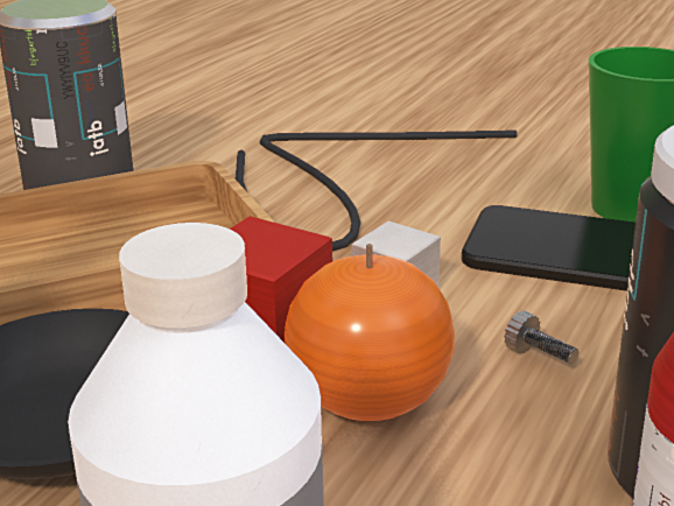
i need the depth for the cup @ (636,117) about 55.2 centimetres
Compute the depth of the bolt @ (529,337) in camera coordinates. about 46.2 centimetres
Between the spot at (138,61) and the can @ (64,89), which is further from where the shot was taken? the spot at (138,61)
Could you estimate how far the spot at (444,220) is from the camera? about 59.9 centimetres
